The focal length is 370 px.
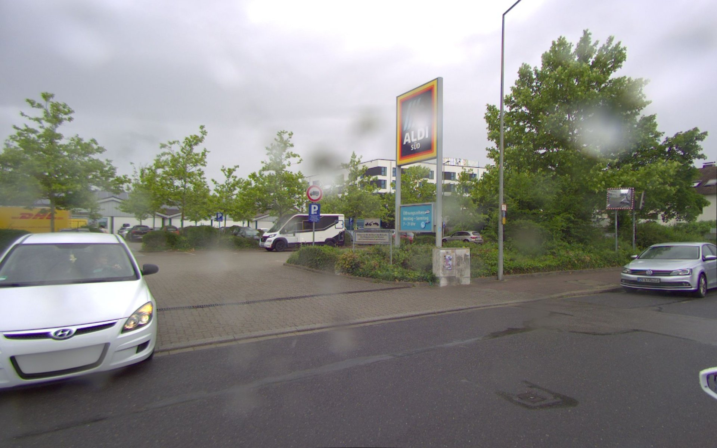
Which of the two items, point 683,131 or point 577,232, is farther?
point 683,131

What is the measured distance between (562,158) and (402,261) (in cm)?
1140

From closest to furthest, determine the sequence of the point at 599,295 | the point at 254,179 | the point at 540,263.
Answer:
the point at 599,295
the point at 540,263
the point at 254,179

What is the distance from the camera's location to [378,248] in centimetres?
1377

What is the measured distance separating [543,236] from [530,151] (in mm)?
6469

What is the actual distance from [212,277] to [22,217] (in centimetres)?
2743

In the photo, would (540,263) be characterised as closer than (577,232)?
Yes

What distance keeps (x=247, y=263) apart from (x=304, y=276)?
408cm

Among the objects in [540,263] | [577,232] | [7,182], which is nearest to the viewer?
[540,263]

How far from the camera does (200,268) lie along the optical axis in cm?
1195

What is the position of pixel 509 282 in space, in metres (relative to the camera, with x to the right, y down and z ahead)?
(4.40, 1.59, 10.91)

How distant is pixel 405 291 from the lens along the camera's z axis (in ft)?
30.8

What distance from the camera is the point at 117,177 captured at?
2513 centimetres

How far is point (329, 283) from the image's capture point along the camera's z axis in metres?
9.86

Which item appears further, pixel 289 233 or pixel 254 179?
pixel 254 179

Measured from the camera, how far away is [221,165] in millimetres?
43590

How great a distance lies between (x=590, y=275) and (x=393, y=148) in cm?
805

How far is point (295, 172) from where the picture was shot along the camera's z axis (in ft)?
98.9

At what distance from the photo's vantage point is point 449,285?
10205mm

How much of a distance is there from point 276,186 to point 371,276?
1918cm

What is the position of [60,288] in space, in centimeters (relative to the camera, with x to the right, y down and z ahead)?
(-339, 66, 414)

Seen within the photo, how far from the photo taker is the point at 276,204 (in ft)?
96.5

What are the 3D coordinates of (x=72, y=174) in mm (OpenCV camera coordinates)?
(-17602, -3029, 22409)
